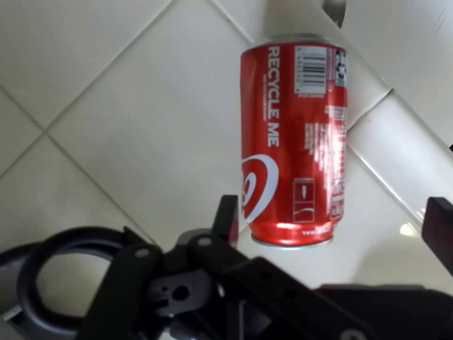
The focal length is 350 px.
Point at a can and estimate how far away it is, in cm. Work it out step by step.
Location: (294, 142)
Edges: (293, 41), (293, 246)
Span in the image = 246 - 41 = 205 px
Actual span ≈ 11.4 cm
Distance from the camera = focal length · actual span / span in the image = 350 · 11.4 / 205 = 19.5 cm
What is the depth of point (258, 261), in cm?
9.8
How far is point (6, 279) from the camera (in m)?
0.271
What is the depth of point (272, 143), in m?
0.193
